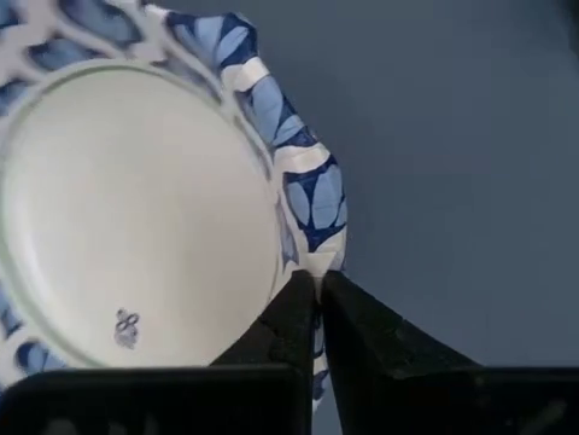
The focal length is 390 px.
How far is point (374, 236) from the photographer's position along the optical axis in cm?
23.1

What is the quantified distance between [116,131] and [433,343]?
0.506ft

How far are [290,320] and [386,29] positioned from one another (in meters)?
0.205

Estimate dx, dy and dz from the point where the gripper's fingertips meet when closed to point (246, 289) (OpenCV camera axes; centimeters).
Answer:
(-2.5, 0.9, 4.8)

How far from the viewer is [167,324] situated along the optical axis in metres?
0.175

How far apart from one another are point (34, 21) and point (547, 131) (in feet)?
0.856

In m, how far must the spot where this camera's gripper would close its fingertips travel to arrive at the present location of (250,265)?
0.052

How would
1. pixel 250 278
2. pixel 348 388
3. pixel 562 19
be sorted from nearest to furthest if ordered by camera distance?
pixel 348 388, pixel 250 278, pixel 562 19

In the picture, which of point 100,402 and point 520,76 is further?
point 520,76

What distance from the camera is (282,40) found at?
0.226 metres

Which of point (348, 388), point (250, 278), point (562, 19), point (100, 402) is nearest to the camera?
point (100, 402)

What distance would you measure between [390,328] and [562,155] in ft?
0.710

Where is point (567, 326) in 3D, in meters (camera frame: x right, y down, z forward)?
(0.166, 0.065, 0.233)

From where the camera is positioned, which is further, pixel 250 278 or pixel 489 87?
pixel 489 87

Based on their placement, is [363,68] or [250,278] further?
[363,68]

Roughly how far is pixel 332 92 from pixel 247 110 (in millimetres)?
117

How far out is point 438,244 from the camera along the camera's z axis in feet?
0.759

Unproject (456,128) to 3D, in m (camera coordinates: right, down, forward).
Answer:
(0.097, -0.052, 0.228)

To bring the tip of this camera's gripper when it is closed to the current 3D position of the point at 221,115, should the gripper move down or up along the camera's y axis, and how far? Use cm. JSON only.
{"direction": "up", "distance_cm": 5.9}

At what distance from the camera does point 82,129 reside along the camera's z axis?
6.72 inches

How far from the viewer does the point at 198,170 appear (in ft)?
0.530

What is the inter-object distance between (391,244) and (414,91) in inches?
3.54

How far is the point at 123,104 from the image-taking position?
0.162 meters

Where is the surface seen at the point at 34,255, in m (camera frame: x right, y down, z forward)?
(-0.120, 0.018, 0.180)

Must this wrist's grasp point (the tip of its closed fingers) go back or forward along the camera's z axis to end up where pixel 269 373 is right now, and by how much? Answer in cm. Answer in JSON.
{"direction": "back", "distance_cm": 7.4}

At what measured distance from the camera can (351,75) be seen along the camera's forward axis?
0.227 m

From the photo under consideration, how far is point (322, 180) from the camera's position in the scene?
10.9 cm
